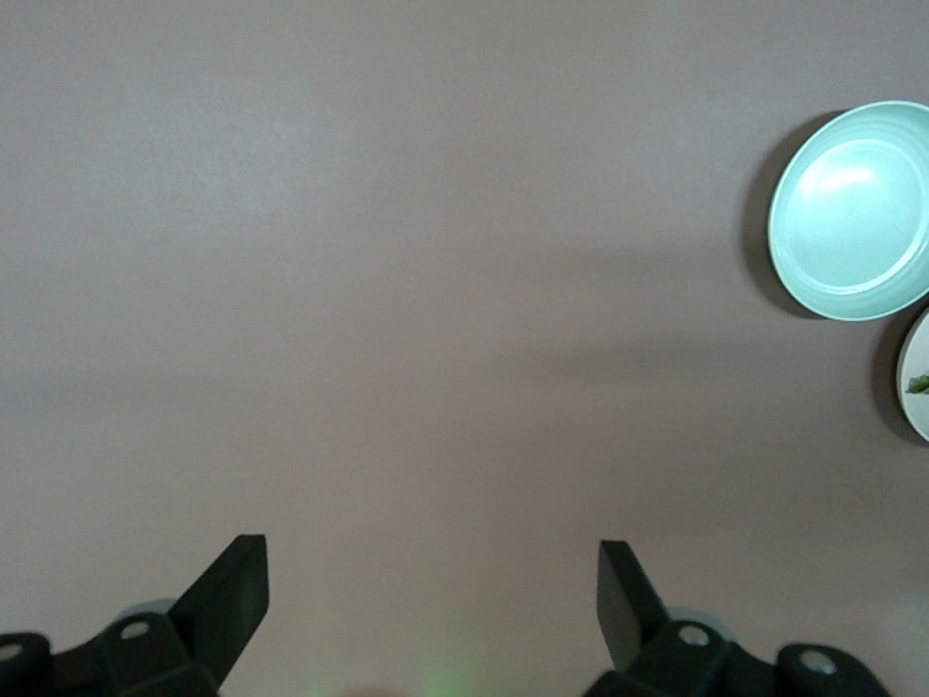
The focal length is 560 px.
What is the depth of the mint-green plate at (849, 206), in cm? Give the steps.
Actual size ≈ 19.2 cm
Opposite edges: (849, 112), (849, 320)
Size in the image = 320 − 112 = 208 px
Distance = focal length × actual size / size in the image = 560 × 19.2 / 208 = 51.7 cm
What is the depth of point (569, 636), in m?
0.65
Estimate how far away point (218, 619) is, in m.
0.12
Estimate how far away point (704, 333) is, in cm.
56.6
